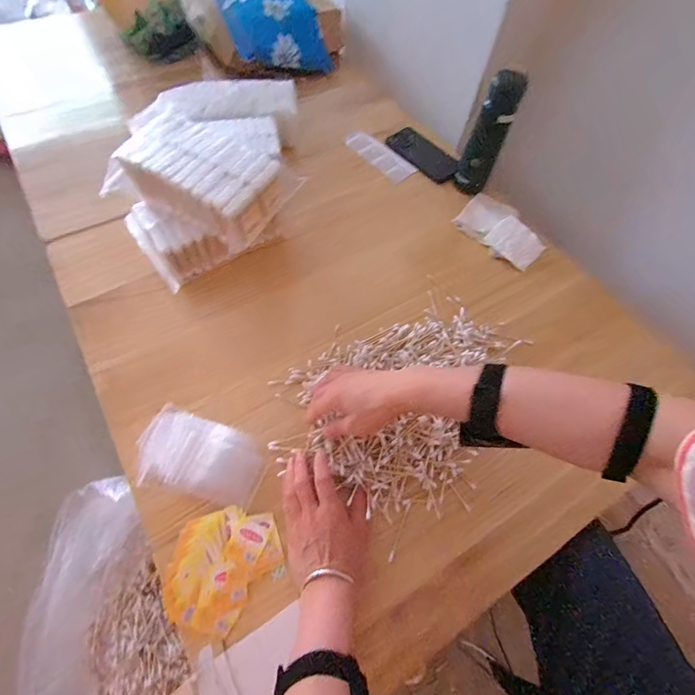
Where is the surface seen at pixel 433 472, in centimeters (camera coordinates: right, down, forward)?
(10.6, 15.4, 45.9)

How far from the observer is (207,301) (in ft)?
2.025

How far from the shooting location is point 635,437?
0.278 meters

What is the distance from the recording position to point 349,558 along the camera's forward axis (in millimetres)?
401

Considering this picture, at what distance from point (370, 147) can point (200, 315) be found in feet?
1.488

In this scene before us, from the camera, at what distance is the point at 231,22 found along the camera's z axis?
76.8 centimetres

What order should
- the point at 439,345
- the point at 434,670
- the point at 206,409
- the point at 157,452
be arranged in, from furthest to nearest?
the point at 206,409 → the point at 439,345 → the point at 157,452 → the point at 434,670

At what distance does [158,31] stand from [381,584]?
1.093 metres

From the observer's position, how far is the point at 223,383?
2.028ft

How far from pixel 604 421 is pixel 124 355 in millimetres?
563

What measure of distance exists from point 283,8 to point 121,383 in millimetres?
825

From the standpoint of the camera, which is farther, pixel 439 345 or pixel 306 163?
pixel 306 163

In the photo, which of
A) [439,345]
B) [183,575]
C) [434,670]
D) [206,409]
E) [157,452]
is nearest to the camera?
[434,670]

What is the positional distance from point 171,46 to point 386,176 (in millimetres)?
586

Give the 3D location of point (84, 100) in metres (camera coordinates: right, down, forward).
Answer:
(-0.615, -0.577, 0.868)

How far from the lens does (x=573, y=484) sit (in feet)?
1.337

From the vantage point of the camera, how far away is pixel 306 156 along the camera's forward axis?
2.331 feet

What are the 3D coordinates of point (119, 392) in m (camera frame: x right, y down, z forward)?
(-0.312, 0.062, 0.508)

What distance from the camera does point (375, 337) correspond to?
1.783ft

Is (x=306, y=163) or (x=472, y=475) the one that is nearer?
(x=472, y=475)

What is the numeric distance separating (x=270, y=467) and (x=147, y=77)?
0.918 metres

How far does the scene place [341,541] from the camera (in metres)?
0.405

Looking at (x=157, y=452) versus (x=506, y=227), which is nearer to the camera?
(x=157, y=452)
